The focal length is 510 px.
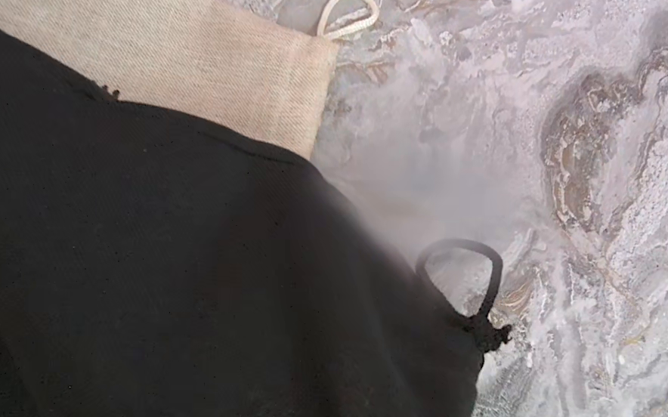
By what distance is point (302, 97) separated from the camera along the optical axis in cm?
28.4

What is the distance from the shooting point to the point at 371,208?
0.273 metres

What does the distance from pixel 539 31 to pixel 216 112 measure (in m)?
0.207

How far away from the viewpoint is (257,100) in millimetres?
279

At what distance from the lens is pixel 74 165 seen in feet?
0.745

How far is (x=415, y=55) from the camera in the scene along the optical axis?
1.009ft

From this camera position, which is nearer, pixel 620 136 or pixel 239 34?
pixel 239 34

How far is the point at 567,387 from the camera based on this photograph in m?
0.259

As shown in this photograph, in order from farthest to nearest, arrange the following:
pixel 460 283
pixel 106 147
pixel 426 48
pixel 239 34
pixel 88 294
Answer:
pixel 426 48, pixel 239 34, pixel 460 283, pixel 106 147, pixel 88 294

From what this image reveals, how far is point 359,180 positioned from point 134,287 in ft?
0.401

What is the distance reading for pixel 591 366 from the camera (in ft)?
0.869

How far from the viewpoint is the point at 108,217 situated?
0.214m

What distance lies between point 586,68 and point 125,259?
0.293 meters

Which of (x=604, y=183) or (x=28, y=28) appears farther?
(x=604, y=183)

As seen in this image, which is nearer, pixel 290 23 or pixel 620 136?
pixel 290 23

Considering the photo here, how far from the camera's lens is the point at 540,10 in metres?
0.337

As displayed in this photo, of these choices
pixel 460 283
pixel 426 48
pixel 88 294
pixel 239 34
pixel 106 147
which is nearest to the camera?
pixel 88 294

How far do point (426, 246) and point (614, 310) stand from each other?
0.410ft

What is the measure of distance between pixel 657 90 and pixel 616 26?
1.97 inches

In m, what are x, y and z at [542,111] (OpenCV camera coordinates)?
(0.132, -0.056, 0.313)

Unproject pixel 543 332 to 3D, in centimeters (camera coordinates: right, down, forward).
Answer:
(11.9, 6.5, 26.7)

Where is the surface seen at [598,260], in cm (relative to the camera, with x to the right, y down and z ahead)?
(16.2, 2.9, 28.8)

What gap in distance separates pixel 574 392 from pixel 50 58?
0.970ft
